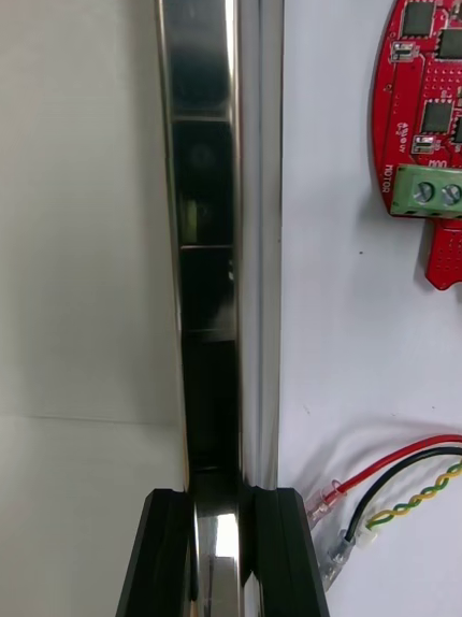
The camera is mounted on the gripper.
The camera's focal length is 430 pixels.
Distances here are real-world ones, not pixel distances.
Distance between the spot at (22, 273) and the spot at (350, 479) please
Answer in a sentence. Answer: The 3D distance between the spot at (22, 273) and the spot at (350, 479) comes to 10.6 centimeters.
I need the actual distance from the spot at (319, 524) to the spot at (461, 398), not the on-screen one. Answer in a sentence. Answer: The 3D distance between the spot at (319, 524) and the spot at (461, 398) comes to 5.6 centimeters.
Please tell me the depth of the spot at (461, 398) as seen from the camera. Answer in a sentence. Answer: Seen from the camera, the spot at (461, 398) lies at a depth of 11.8 centimeters.
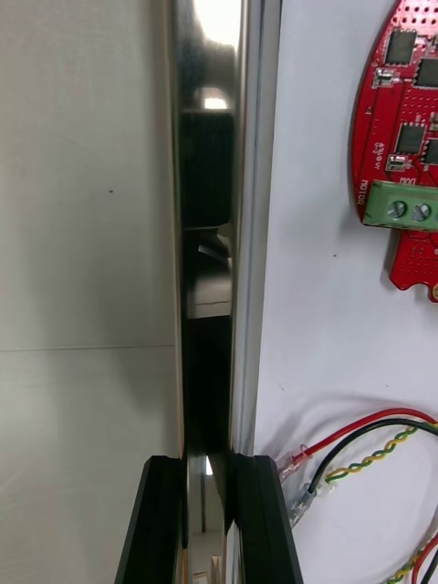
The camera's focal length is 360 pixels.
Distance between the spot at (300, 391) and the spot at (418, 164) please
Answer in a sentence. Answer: The 3D distance between the spot at (300, 391) and the spot at (418, 164) comes to 7.7 centimeters.
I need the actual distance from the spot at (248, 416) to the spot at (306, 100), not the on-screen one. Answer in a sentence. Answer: The 3D distance between the spot at (248, 416) and the spot at (306, 100) comes to 9.9 centimeters.
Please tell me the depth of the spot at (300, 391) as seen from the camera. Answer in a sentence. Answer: Seen from the camera, the spot at (300, 391) lies at a depth of 12.3 centimeters.
